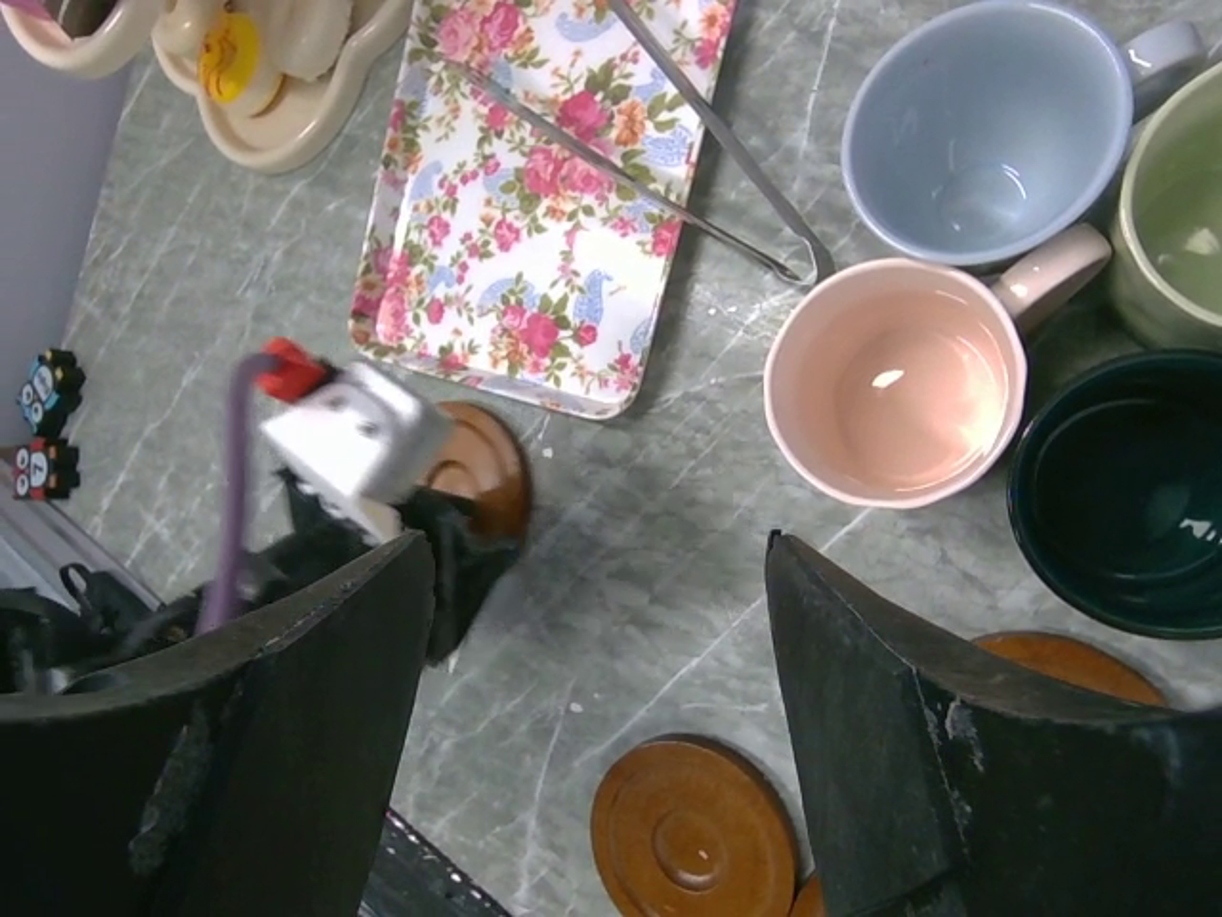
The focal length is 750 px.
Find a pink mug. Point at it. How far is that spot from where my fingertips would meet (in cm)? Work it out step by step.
Where the fingertips would meet: pixel (598, 548), depth: about 14.9 cm
Pink mug: pixel (898, 363), depth: about 33.6 cm
Ahead = object depth - fingertip depth = 33.6 - 14.9 = 18.7 cm
Right of the fingertips: about 12.8 cm
Down from the fingertips: about -5.9 cm
Distance = sqrt(ahead^2 + right^2 + down^2) = sqrt(18.7^2 + 12.8^2 + (-5.9)^2) = 23.4 cm
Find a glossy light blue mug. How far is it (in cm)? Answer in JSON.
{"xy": [990, 125], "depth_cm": 28.0}
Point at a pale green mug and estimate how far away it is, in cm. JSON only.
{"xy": [1169, 214], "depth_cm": 29.3}
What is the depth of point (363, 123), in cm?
50.0
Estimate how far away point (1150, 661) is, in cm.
29.7
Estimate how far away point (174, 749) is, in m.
0.065
